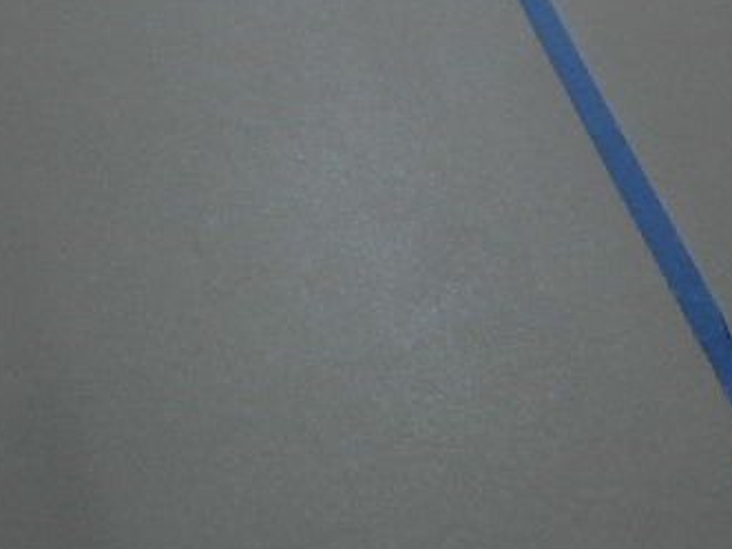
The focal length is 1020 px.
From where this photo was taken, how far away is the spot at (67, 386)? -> Looks like 268 mm.
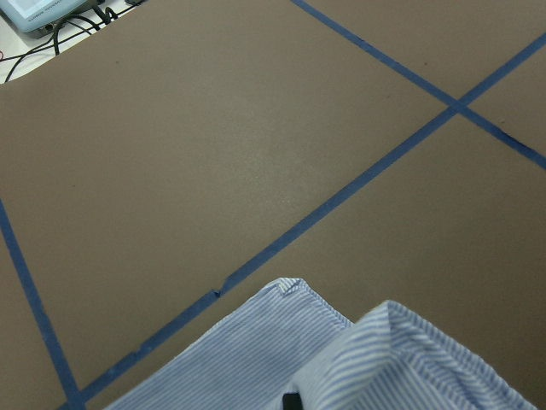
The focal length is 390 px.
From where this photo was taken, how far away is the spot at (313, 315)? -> Looks like 281 mm.
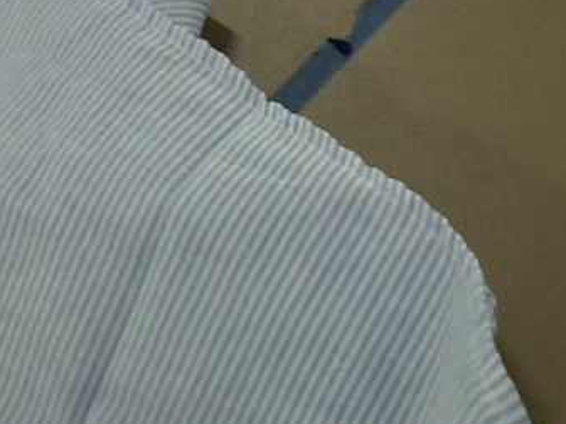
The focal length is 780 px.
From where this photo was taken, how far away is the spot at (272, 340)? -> Looks like 179 mm.
